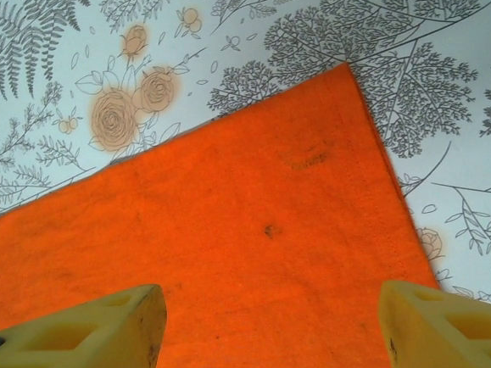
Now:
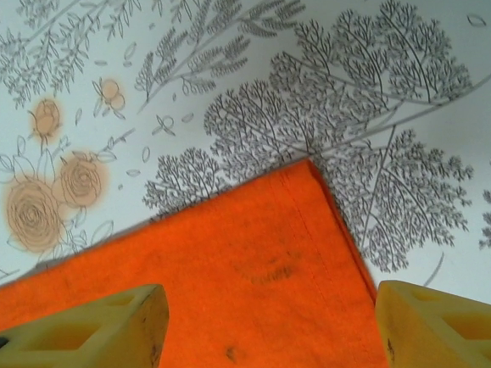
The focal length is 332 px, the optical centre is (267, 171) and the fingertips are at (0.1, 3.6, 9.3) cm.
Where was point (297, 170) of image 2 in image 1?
[337, 73]
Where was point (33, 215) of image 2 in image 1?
[113, 120]
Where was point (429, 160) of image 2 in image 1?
[443, 66]
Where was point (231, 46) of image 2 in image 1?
out of view
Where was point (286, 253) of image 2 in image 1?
[322, 142]
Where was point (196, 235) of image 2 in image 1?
[249, 130]
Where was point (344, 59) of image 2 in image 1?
out of view
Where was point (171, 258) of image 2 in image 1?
[226, 150]
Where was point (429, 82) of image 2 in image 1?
[446, 5]
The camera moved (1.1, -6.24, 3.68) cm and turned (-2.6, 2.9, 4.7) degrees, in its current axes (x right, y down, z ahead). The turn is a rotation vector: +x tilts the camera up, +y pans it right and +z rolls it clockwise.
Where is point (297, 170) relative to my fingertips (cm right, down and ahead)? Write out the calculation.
Match in image 1: (337, 73)
Lens distortion: small
Corrected for the turn = (337, 73) rotated by (2.6, -2.9, -4.7) degrees = (312, 53)
Disparity in y = 53 - 170 = -117 px
Pixels from centre = 53 - 171 = -118 px
Depth = (focal length * move down - pixels from centre * move ahead) / disparity = (332 * (-6.24) - (-118) * 3.68) / (-117) = (-2071.68 - (-434.24)) / (-117) = -1637.44 / (-117) = 14.0 cm
Right of the camera = (x - centre x) * depth / focal length = (297 - 267) * 14.0 / 332 = 1.3 cm
Down from the camera = (y - centre y) * depth / focal length = (170 - 171) * 14.0 / 332 = 0.0 cm
From the fingertips = (right, down, depth) - fingertips = (1.3, 0.0, 14.0) - (0.1, 3.6, 9.3) = (1.2, -3.6, 4.7) cm
Is that point where the fingertips would close? no
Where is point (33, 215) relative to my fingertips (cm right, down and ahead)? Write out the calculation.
Match in image 1: (113, 120)
Lens distortion: small
Corrected for the turn = (113, 120) rotated by (2.6, -2.9, -4.7) degrees = (86, 117)
Disparity in y = 117 - 215 = -98 px
Pixels from centre = 117 - 171 = -54 px
Depth = (focal length * move down - pixels from centre * move ahead) / disparity = (332 * (-6.24) - (-54) * 3.68) / (-98) = (-2071.68 - (-198.72)) / (-98) = -1872.96 / (-98) = 19.1 cm
Right of the camera ~ -13.7 cm
Down from the camera ~ 2.6 cm
From the fingertips = (right, down, depth) - fingertips = (-13.7, 2.6, 19.1) - (0.1, 3.6, 9.3) = (-13.8, -1.0, 9.8) cm
Is that point where the fingertips would close? no
